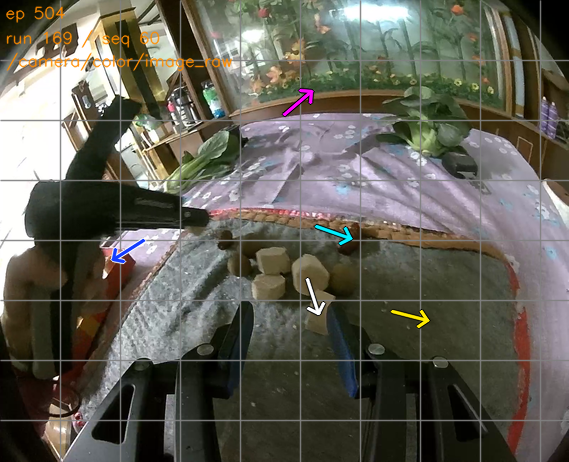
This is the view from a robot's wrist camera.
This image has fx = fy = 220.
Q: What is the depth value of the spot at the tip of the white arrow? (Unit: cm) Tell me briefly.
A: Close to 14.4 centimeters.
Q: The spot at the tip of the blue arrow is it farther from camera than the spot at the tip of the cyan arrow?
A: yes
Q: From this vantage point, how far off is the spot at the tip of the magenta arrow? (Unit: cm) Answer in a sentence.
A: The camera is 102.8 centimeters from the spot at the tip of the magenta arrow.
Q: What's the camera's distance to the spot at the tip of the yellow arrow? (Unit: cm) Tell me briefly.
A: Close to 13.4 centimeters.
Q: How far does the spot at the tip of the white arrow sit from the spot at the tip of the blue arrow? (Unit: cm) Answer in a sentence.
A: I get 30.3 centimeters.
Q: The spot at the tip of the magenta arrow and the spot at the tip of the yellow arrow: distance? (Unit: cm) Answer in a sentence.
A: It comes to 133.9 centimeters.
